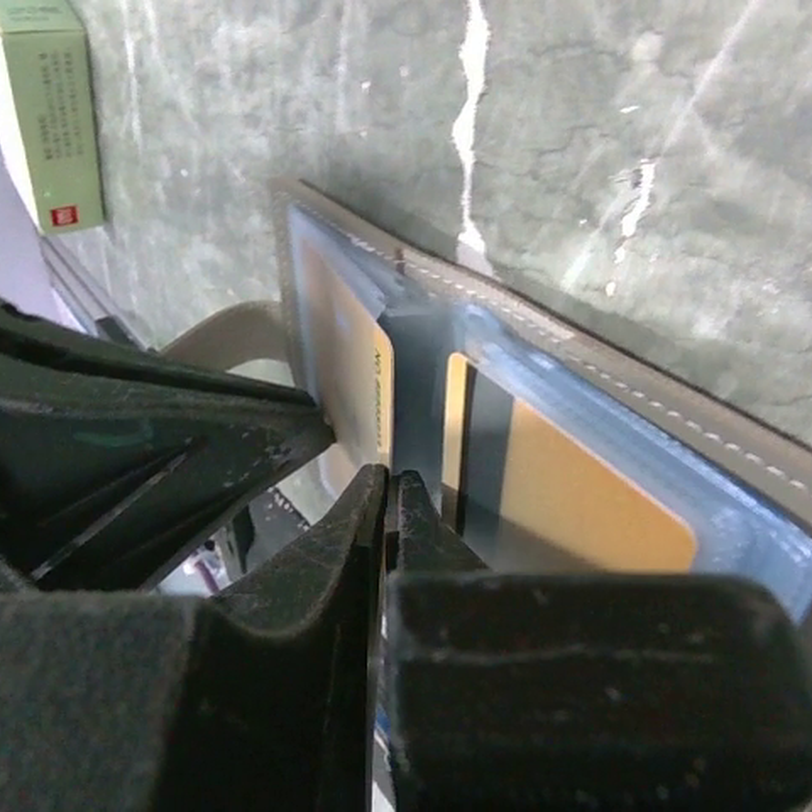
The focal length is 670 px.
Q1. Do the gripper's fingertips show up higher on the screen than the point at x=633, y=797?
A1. yes

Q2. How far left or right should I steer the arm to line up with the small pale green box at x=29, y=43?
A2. left: 151 millimeters

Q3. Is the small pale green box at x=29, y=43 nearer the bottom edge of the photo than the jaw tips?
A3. no

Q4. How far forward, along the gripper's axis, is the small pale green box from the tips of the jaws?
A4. 192 millimeters

